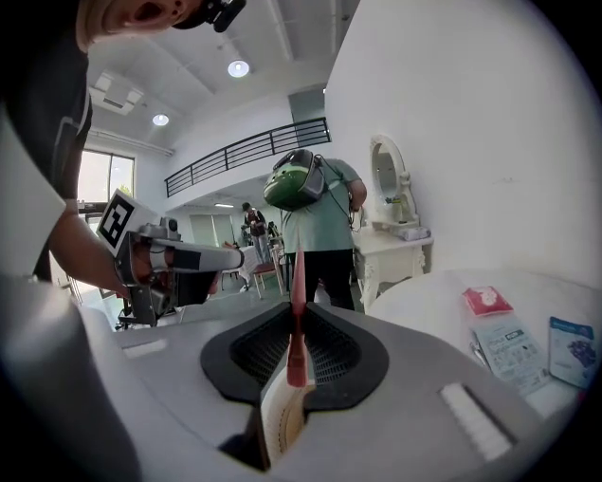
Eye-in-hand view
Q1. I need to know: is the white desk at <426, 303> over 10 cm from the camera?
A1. Yes.

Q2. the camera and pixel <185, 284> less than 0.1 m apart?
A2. No.

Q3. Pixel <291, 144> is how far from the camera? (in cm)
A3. Roughly 340.9 cm.

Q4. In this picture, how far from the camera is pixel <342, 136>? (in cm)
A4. Roughly 208.9 cm.

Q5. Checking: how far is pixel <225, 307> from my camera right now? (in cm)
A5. Roughly 178.7 cm.

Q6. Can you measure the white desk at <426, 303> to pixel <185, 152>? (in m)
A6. Roughly 6.690 m.

